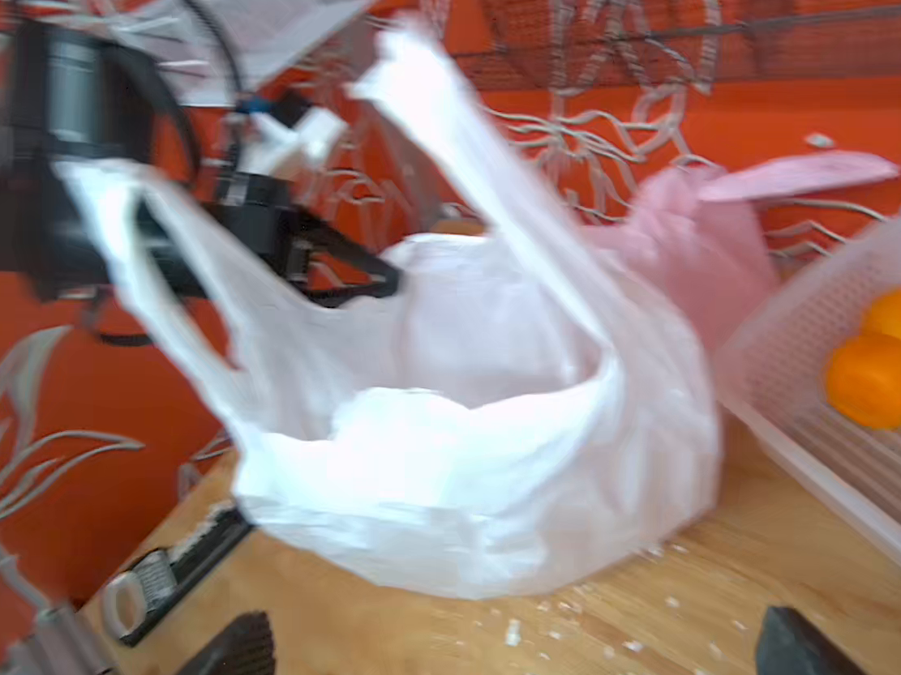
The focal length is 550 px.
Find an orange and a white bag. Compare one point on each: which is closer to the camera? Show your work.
Orange: at (877, 384), depth ~ 44.6 cm
White bag: at (472, 428), depth ~ 24.6 cm
Depths: 24.6 < 44.6
Answer: white bag
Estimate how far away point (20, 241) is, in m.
0.29
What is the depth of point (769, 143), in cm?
60.4
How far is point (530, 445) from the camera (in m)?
0.24
